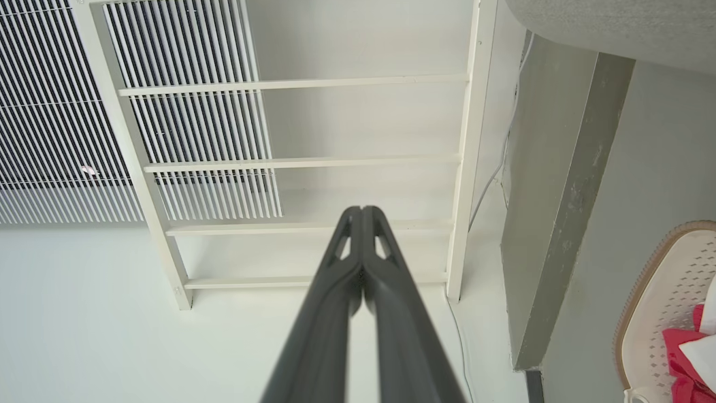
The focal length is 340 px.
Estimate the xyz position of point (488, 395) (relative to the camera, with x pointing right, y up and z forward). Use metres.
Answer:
(0.375, -0.556, 0.969)

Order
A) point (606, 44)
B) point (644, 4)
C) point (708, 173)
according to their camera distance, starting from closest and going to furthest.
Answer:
point (644, 4) → point (606, 44) → point (708, 173)

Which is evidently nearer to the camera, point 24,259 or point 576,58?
point 576,58

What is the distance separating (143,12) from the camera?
0.703 metres

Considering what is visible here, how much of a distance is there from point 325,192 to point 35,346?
1.085 m

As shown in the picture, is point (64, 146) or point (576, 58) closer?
point (576, 58)

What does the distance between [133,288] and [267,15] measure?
0.974 m

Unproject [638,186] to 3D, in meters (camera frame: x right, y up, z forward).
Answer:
(0.507, 0.028, 0.593)

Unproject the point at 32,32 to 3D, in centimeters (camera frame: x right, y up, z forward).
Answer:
(-85.7, 44.4, 80.3)

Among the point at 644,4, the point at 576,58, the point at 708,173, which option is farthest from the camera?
the point at 576,58

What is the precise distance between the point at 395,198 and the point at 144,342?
36.71 inches

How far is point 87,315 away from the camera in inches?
42.43

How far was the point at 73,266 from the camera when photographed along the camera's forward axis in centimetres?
113.4

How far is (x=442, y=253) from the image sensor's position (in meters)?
1.068

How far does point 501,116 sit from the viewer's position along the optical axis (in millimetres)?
981

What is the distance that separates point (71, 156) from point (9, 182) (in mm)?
291

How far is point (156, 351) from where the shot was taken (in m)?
1.035

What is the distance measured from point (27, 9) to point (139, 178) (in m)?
0.512

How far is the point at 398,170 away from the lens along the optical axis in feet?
3.579

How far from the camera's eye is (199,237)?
1102 millimetres

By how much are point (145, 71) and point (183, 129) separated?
0.514 ft

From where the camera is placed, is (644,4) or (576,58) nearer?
(644,4)

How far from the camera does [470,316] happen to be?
1.024 meters
